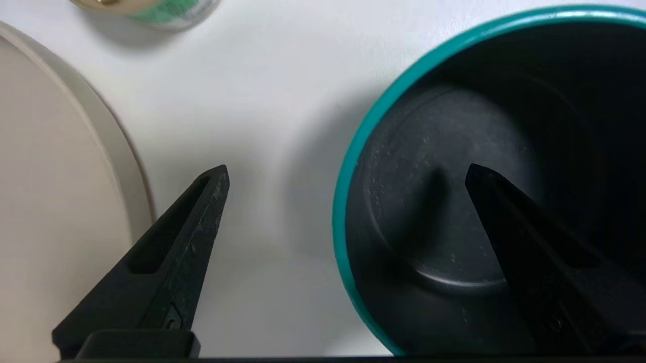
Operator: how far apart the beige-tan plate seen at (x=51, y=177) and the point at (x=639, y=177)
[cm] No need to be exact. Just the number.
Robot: 28
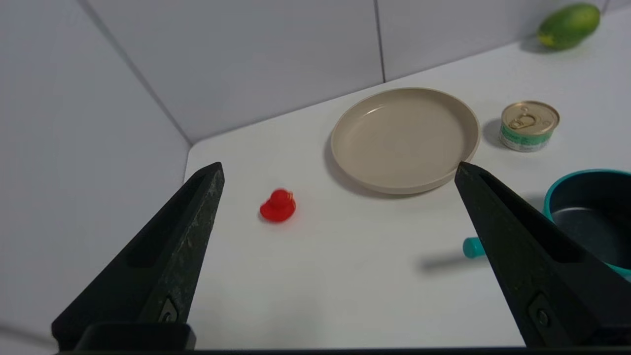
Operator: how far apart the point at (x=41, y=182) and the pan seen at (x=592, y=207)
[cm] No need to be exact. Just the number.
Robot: 58
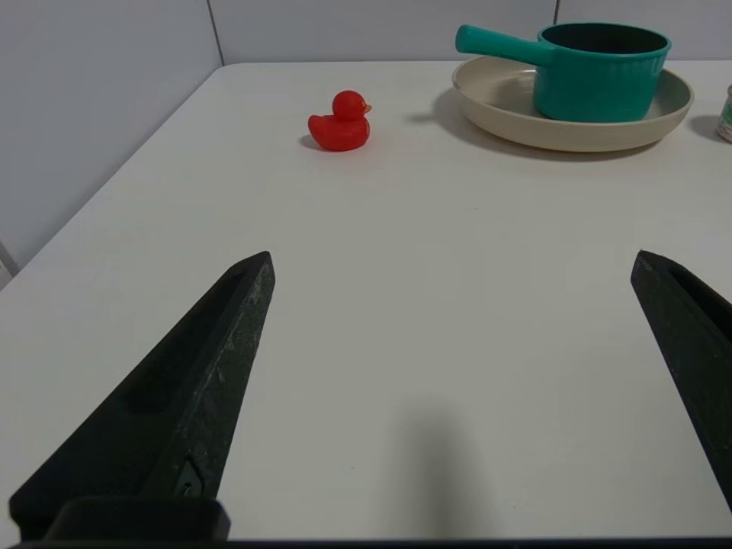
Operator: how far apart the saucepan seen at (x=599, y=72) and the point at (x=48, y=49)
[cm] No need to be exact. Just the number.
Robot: 40
